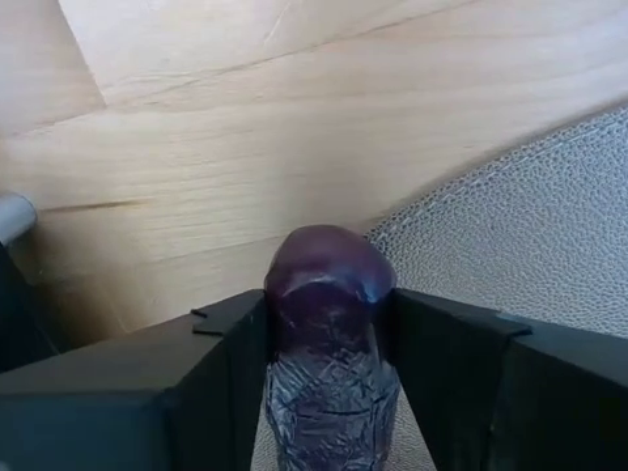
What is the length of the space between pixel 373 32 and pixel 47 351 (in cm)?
12.5

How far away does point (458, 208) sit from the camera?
0.378ft

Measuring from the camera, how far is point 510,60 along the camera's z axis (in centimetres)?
9.8

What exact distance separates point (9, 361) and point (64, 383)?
10.2 centimetres

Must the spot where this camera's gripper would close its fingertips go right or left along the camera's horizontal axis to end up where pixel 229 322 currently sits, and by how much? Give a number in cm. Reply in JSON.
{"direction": "left", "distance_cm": 1.8}

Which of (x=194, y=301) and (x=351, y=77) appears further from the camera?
(x=194, y=301)

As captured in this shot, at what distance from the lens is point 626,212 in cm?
11.4

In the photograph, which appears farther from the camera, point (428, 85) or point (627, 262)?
point (627, 262)

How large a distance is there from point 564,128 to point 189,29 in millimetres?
92

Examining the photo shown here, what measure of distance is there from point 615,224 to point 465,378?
77 mm

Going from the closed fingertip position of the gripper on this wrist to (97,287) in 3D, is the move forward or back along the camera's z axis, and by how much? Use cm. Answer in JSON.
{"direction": "forward", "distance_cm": 2.3}

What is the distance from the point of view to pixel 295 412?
0.10 meters

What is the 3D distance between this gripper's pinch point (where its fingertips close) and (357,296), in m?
0.02

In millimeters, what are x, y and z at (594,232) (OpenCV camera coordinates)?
(75, -1, 117)

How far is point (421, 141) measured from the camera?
10.8 centimetres

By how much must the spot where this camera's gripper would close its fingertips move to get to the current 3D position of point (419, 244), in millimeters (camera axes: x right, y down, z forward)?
(26, -18, 11)

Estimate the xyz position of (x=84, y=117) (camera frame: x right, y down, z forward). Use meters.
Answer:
(-0.060, -0.031, 0.107)

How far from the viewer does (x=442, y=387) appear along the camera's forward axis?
75 mm

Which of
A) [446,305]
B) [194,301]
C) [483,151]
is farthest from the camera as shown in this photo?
[194,301]

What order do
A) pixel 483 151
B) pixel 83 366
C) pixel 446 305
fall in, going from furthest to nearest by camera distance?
pixel 483 151, pixel 446 305, pixel 83 366

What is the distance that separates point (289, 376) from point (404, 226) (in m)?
0.05

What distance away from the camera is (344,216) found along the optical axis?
0.388 feet

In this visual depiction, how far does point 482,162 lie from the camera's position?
10.9cm

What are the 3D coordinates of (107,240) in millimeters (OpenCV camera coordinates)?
(-63, 1, 125)

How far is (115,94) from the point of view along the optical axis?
10.4cm

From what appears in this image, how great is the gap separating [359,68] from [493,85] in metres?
0.03

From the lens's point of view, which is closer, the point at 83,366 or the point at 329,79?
the point at 83,366
